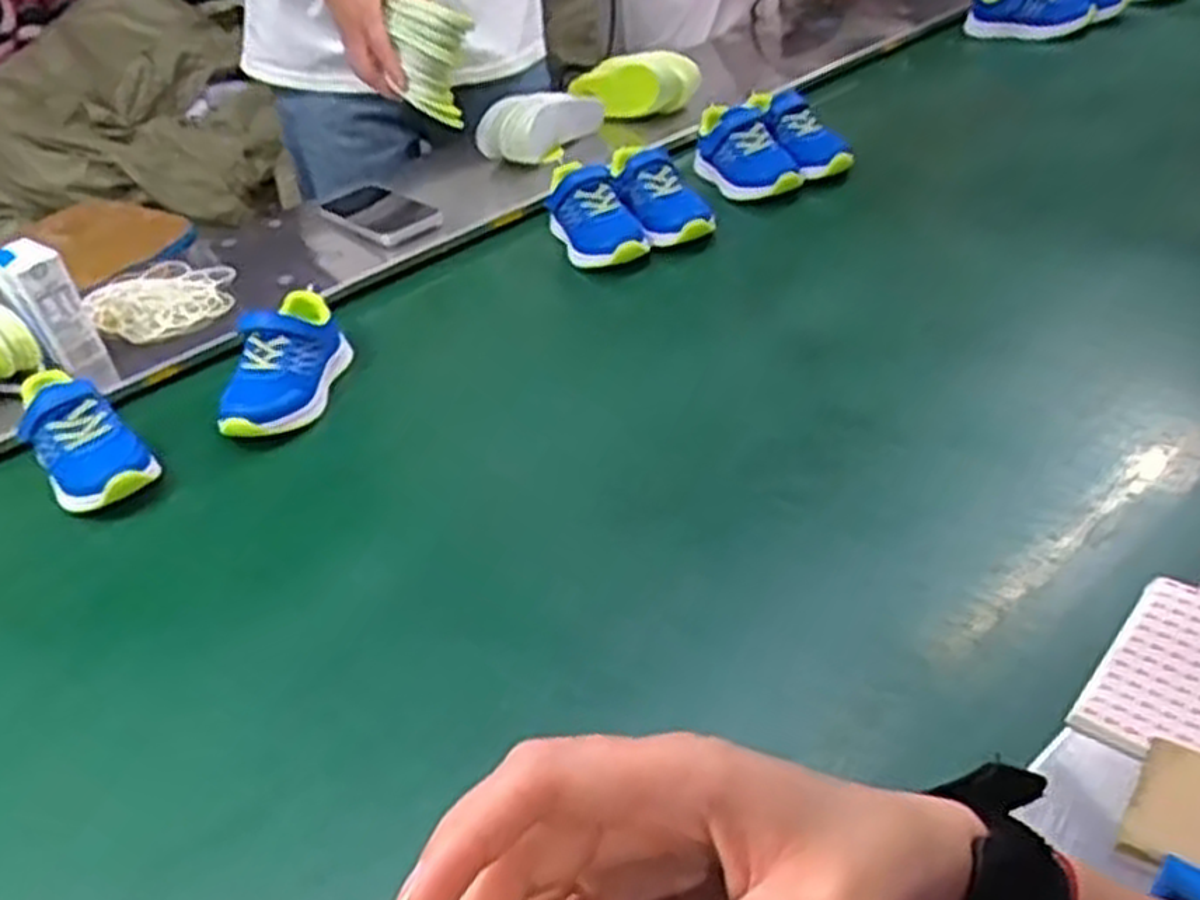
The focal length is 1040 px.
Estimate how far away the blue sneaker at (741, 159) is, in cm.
117.6
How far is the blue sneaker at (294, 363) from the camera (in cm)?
89.8
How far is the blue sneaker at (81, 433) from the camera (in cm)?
84.1
